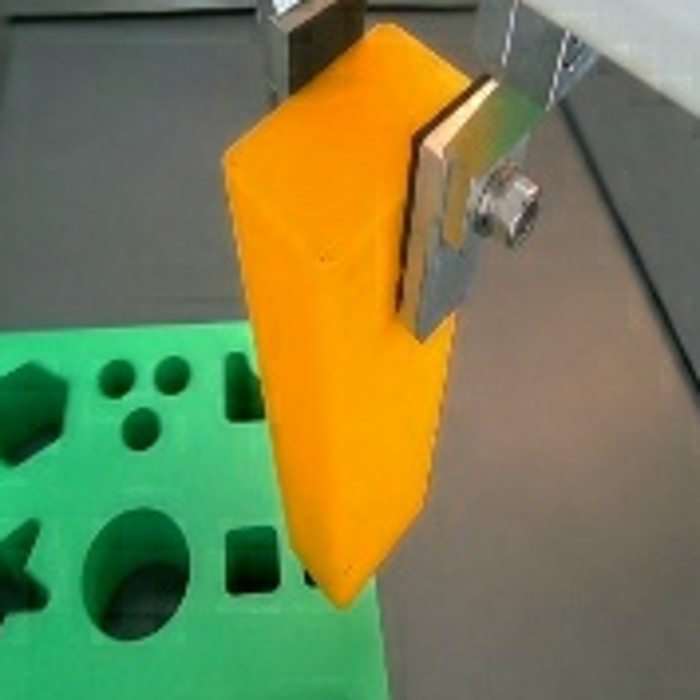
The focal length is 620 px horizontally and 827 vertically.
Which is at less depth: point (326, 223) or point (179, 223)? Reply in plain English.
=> The nearer to the camera, of point (326, 223) and point (179, 223), is point (326, 223).
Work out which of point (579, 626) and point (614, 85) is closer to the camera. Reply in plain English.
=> Between point (579, 626) and point (614, 85), the one that comes first in depth is point (579, 626).
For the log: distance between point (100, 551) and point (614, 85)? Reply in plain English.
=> A string stretched from point (100, 551) to point (614, 85) would measure 54.1 cm.
